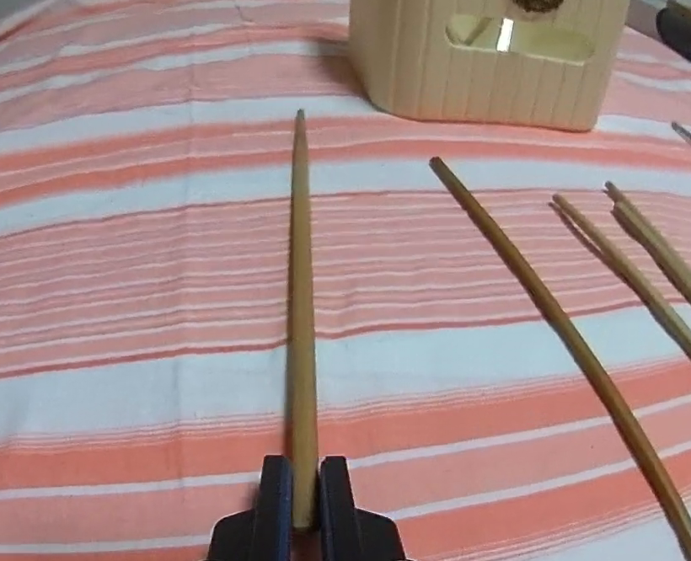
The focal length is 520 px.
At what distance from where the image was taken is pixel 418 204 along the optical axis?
0.227m

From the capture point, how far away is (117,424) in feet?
0.454

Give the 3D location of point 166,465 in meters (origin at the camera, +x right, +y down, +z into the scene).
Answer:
(-0.049, 0.050, 0.130)

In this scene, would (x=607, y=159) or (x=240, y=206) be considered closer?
(x=240, y=206)

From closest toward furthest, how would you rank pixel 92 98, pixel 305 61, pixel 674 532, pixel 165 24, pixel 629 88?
pixel 674 532 < pixel 92 98 < pixel 305 61 < pixel 629 88 < pixel 165 24

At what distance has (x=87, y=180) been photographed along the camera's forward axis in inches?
9.13

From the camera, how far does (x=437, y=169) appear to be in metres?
0.248

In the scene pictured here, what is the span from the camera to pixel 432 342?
16.9 cm

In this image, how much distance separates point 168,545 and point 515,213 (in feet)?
0.638

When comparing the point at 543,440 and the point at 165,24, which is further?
the point at 165,24

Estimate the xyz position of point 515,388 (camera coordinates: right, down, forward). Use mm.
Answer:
(55, 33, 158)

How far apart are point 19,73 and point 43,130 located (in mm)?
162

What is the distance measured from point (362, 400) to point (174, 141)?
18.1cm

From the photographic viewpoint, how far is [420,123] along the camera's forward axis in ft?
0.945

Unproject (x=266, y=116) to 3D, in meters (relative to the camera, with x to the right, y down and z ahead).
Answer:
(-0.043, -0.093, 0.281)

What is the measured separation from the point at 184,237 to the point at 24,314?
0.070 m

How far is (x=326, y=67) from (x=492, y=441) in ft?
0.937

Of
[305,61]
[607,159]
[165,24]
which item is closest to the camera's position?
[607,159]

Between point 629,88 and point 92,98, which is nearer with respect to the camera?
point 92,98

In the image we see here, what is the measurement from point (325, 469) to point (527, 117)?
265 mm

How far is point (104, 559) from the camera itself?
108mm

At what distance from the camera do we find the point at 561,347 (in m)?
0.172

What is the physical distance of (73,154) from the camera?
25.0 centimetres
